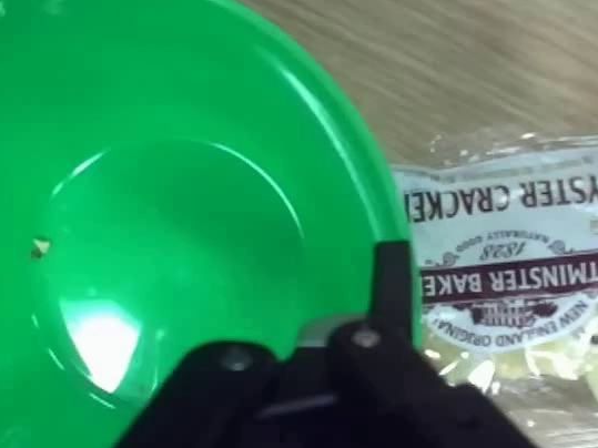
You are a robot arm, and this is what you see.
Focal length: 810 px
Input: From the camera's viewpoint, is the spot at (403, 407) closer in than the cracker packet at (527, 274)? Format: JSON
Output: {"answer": true}
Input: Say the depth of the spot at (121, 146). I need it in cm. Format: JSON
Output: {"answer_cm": 24.1}
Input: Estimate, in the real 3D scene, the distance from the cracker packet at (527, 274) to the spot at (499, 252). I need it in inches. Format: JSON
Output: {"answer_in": 0.4}
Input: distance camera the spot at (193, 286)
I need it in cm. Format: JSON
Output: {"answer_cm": 24.4}
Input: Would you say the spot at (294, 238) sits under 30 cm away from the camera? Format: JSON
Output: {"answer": true}
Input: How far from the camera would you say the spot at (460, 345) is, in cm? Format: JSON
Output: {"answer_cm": 23.6}
